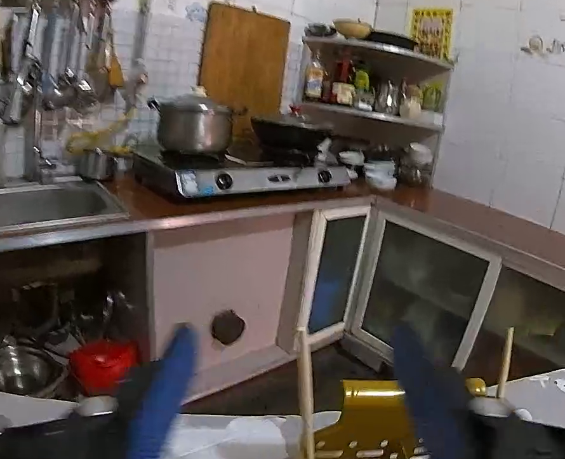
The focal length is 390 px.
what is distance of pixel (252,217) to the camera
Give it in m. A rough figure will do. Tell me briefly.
1.2 metres.

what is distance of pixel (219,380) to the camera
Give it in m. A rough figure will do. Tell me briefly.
1.3 metres.

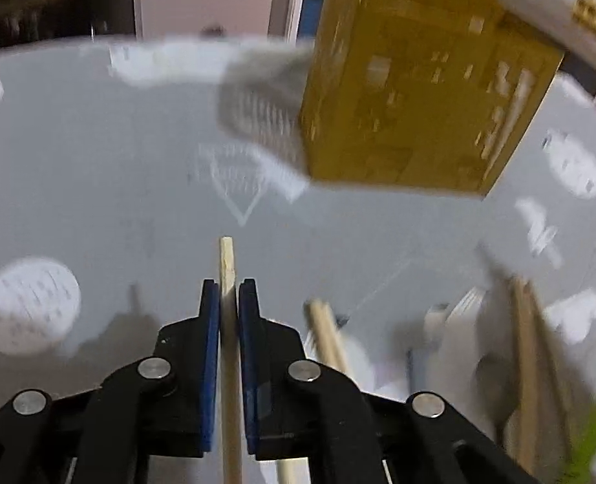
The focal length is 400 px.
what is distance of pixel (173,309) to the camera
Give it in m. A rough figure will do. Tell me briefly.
0.2 metres.

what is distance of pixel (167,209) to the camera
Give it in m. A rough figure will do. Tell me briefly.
0.2 metres.

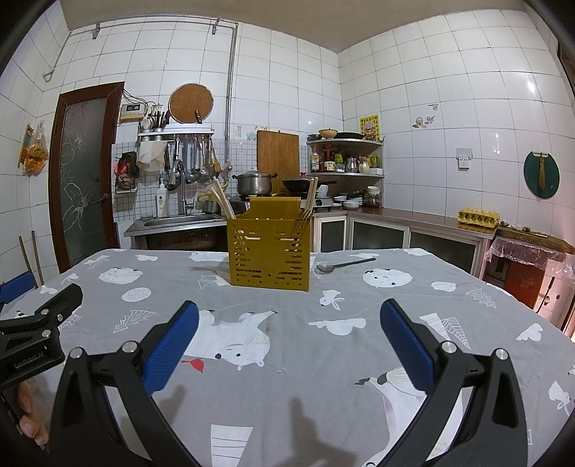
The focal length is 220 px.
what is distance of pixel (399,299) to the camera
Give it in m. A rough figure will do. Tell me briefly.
0.3 metres.

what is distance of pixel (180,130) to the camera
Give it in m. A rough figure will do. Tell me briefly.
1.4 metres.

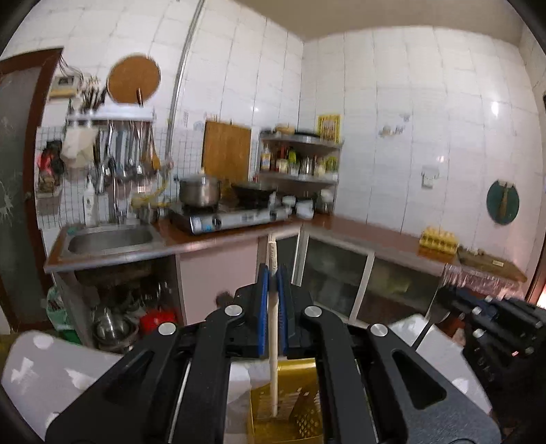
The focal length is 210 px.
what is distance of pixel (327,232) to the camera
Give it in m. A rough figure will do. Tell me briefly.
1.4 metres.

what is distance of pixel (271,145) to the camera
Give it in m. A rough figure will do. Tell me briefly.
1.8 metres.

